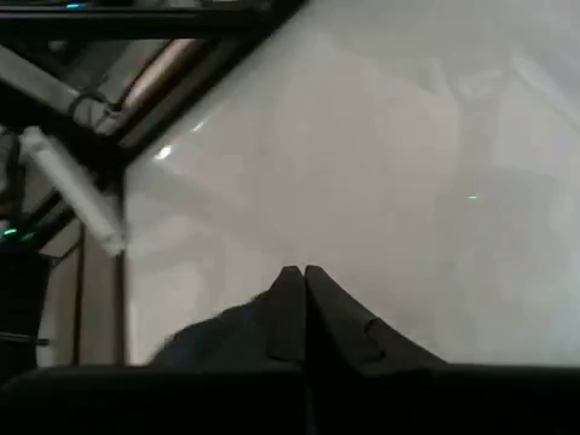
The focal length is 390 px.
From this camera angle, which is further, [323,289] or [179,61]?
[179,61]

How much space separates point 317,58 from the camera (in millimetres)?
331

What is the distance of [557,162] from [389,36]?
0.15m

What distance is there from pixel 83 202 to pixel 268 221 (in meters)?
0.23

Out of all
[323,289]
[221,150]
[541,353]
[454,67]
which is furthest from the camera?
[221,150]

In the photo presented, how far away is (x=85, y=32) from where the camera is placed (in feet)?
1.07

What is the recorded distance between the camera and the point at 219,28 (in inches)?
14.34

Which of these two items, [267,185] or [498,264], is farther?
[267,185]

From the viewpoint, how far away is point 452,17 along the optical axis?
0.26m

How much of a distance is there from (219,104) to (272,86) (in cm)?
7.1

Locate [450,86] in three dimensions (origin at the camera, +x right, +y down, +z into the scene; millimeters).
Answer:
(97, -80, 246)

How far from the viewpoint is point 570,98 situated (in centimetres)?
20.3

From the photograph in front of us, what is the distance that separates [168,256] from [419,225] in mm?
229

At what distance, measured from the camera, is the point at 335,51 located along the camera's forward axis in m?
0.32

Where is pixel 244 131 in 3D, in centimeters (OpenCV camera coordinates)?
(-4.2, -7.9, 35.5)

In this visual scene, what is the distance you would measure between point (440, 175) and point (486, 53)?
80 millimetres

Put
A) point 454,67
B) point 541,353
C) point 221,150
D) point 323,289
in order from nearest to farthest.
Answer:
point 323,289 → point 541,353 → point 454,67 → point 221,150

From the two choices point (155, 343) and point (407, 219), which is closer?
point (407, 219)

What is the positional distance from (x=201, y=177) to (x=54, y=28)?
0.576 ft

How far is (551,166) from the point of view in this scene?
19.7 centimetres

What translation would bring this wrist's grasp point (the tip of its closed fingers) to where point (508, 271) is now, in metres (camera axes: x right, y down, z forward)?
(0.100, 0.006, 0.082)

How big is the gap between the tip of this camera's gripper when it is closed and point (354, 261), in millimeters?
137

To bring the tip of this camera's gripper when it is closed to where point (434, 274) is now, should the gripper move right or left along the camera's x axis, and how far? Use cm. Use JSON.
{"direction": "right", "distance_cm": 7.3}

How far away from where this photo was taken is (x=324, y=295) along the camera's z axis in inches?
3.38

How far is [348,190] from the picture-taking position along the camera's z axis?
0.26m

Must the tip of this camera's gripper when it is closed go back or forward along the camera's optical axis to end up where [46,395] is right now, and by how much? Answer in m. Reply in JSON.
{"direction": "back", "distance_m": 0.076}

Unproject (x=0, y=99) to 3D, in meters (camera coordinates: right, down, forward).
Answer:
(-0.288, -0.117, 0.366)
